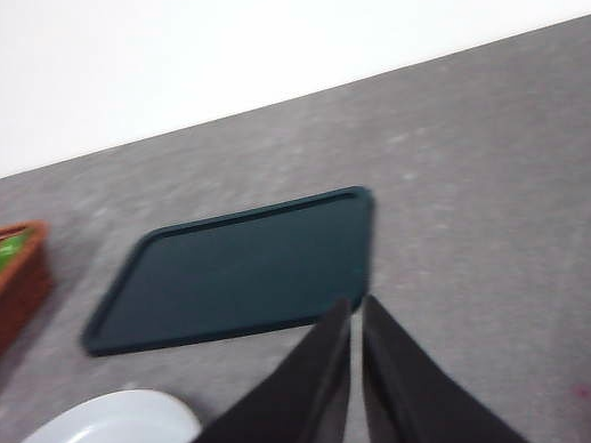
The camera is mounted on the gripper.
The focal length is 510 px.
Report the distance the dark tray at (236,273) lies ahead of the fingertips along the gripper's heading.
approx. 30.7 cm
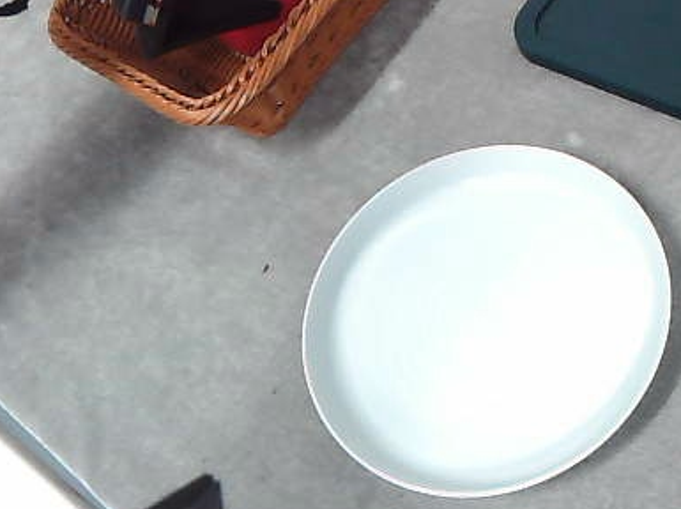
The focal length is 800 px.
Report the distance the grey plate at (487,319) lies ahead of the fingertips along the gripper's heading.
approx. 26.7 cm
